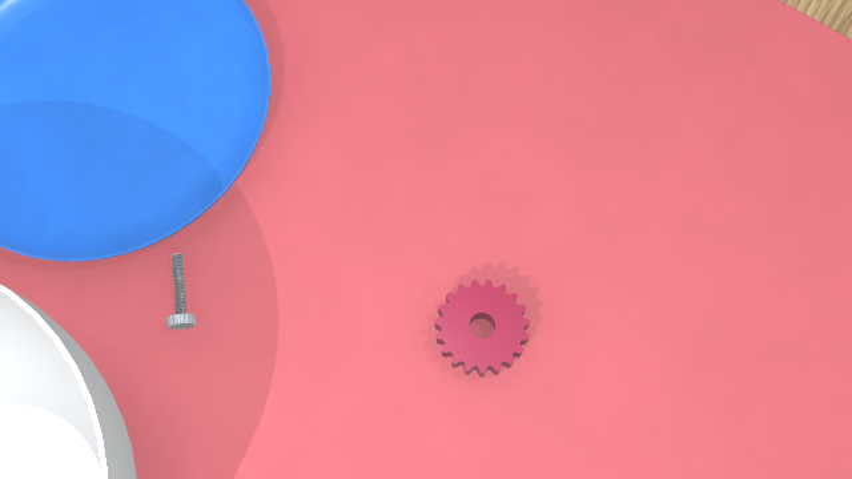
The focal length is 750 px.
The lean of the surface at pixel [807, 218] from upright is 90 degrees.
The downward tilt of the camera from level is 73 degrees.
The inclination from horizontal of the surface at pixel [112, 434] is 85 degrees.
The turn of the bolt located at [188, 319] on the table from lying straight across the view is 81 degrees.
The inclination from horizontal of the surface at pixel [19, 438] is 0 degrees.
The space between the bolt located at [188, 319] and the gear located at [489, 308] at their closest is 13.1 centimetres.
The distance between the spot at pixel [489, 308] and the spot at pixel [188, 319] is 16.2 centimetres.
